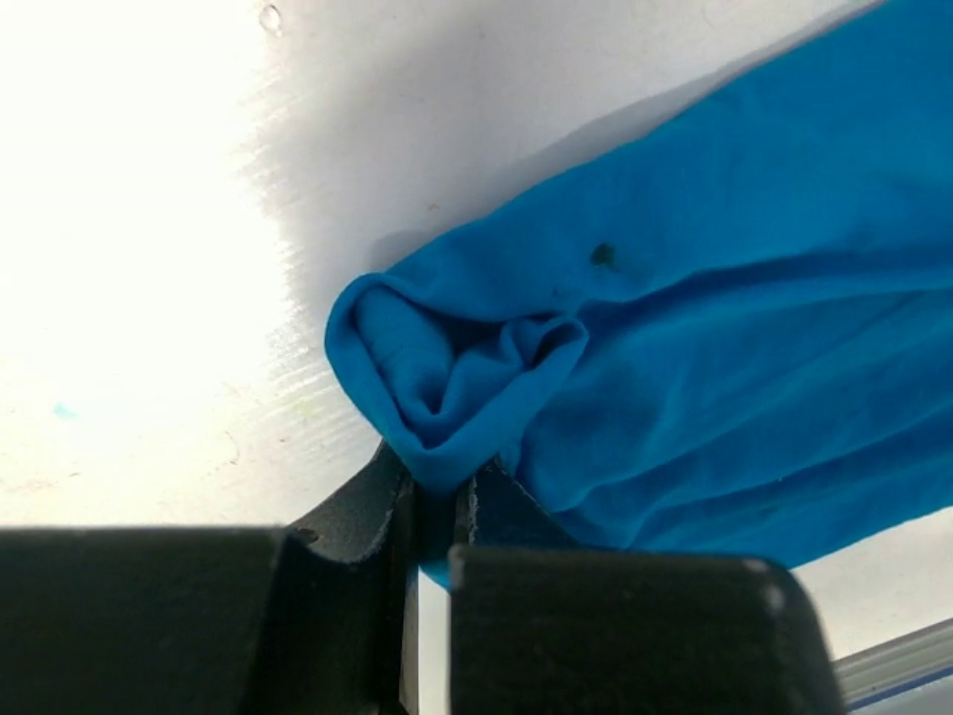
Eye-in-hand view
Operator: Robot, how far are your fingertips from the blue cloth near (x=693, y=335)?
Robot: 66 mm.
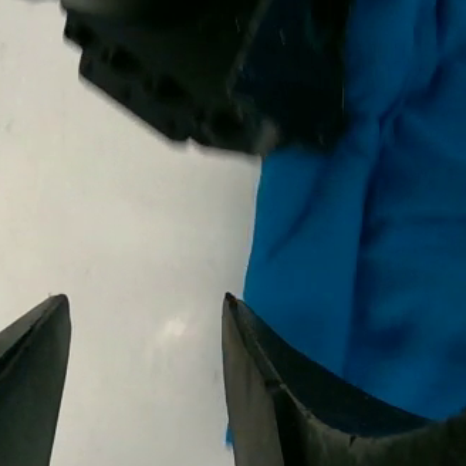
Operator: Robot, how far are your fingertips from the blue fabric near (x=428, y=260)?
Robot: 115 mm.
